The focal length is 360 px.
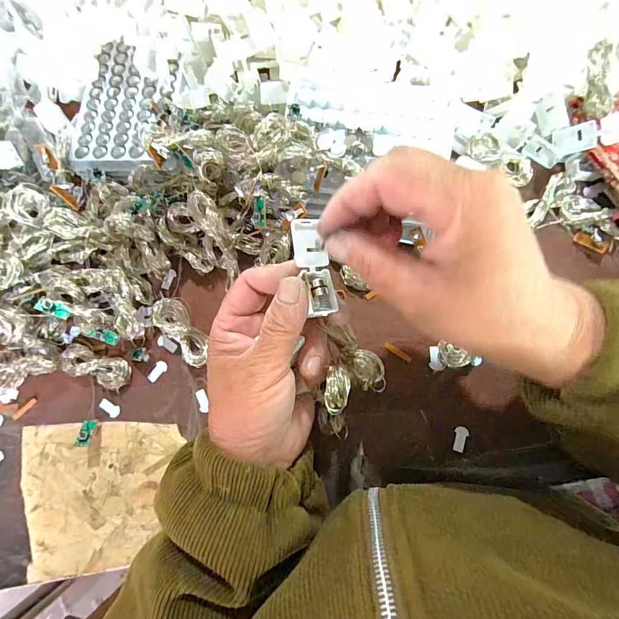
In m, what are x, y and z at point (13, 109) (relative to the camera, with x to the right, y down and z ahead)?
(-0.243, -0.163, 0.294)

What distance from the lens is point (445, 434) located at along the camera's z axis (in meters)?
0.259

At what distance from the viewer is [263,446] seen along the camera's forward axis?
0.196 m

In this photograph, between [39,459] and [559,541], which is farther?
[39,459]

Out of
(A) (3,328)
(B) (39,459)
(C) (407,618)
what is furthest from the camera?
(B) (39,459)

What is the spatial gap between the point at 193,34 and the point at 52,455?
1.165 feet

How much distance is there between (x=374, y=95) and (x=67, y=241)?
0.265 m

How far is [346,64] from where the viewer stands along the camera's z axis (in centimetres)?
29.7

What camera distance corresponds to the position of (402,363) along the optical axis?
272 mm

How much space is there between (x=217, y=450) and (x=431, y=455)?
0.503 feet

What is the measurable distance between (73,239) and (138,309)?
7.3 cm

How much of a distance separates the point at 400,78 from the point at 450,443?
0.294 metres

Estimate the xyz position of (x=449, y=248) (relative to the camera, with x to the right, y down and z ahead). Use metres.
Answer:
(0.056, -0.024, 0.143)

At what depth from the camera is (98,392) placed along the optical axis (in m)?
0.281

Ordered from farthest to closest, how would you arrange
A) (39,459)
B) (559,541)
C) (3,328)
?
(39,459), (3,328), (559,541)

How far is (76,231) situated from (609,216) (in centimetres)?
40.3

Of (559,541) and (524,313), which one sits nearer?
(524,313)

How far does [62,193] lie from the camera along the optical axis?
0.271 m

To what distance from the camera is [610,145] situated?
0.268 metres

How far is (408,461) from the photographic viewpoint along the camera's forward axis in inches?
10.20

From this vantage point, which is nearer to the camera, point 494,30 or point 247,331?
point 247,331

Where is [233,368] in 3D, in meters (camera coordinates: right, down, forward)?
(-0.042, 0.033, 0.199)

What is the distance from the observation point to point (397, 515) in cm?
18.3
